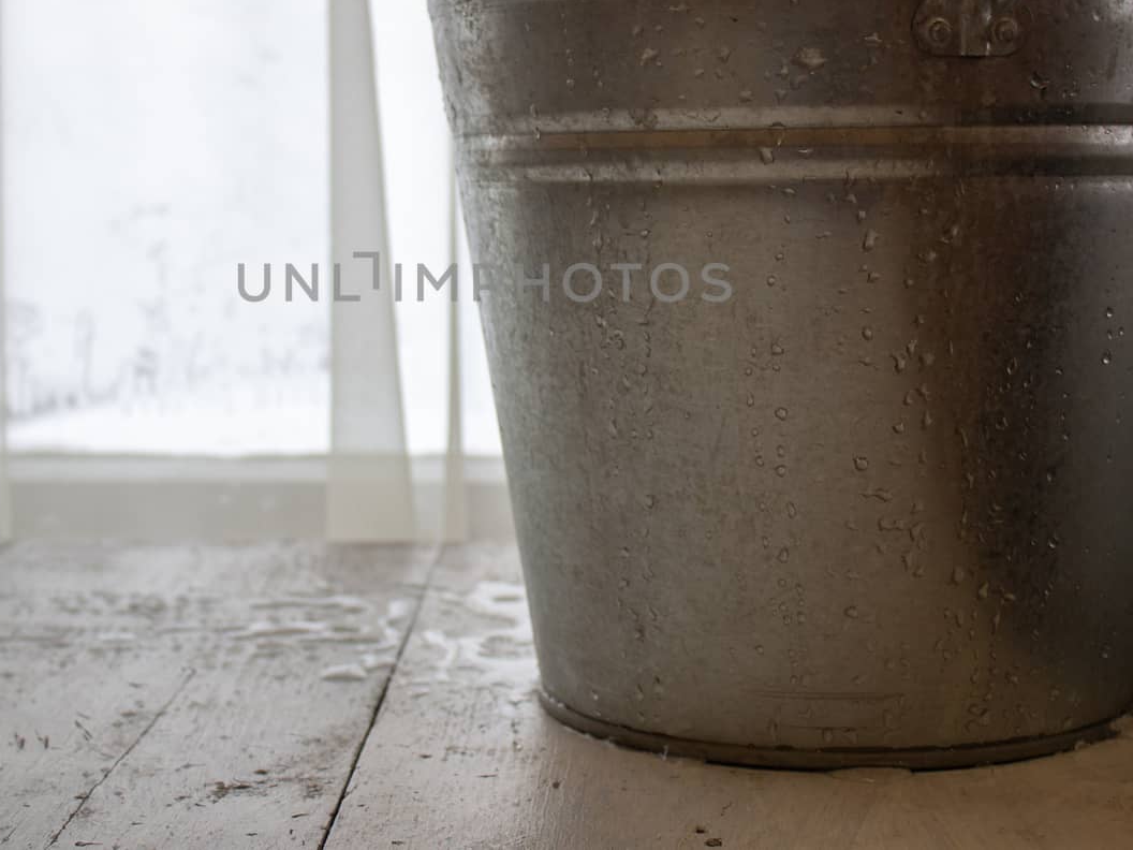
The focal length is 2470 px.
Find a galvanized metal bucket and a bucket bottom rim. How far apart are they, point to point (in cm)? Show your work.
Galvanized metal bucket: at (845, 311), depth ≈ 80.3 cm
Bucket bottom rim: at (824, 755), depth ≈ 83.6 cm
Offset in the image plane ≈ 15.0 cm
Depth offset = 83.6 − 80.3 = 3.3 cm
Distance = √(offset in the image plane² + depth offset²) = √(15.0² + 3.3²) = 15.4 cm
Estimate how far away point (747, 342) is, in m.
0.811
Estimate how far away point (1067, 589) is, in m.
0.842
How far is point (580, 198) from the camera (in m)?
0.834
